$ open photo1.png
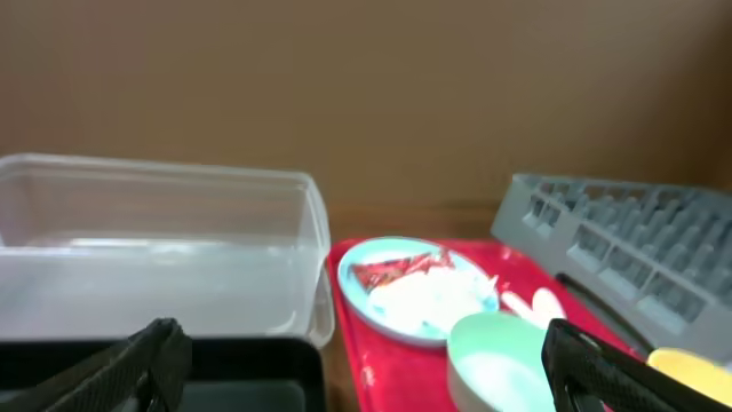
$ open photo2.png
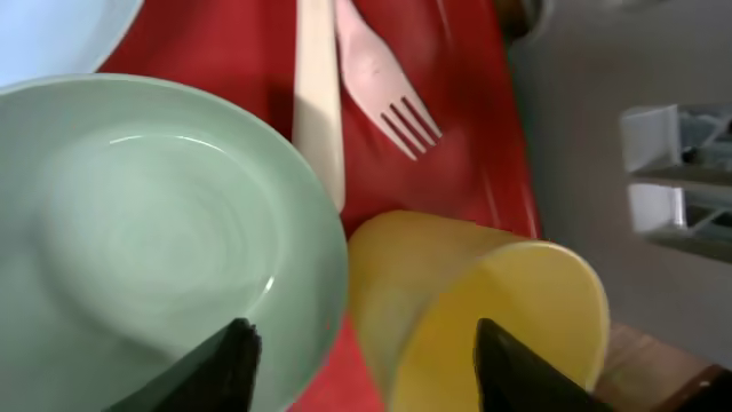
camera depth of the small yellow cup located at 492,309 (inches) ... 6
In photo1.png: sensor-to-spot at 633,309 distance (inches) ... 15
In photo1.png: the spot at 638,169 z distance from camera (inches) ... 29
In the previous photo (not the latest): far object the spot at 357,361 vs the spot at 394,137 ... spot at 394,137
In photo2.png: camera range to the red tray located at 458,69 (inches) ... 7
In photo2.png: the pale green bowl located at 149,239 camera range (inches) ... 5
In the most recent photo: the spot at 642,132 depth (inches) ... 6
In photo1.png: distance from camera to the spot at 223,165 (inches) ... 23
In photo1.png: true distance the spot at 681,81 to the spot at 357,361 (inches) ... 31
